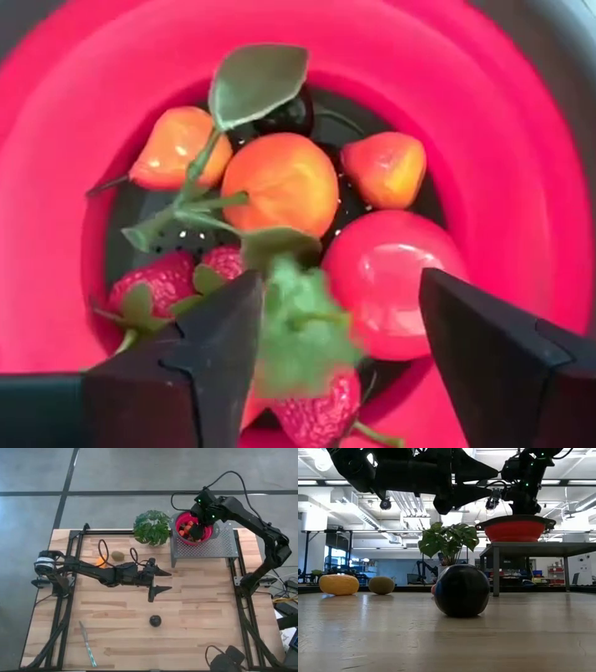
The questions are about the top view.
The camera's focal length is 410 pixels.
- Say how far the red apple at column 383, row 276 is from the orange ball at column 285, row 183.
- approximately 2 in
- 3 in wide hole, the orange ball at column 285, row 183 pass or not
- yes
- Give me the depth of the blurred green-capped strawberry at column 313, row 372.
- approximately 5 in
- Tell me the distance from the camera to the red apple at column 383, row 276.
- approximately 5 in
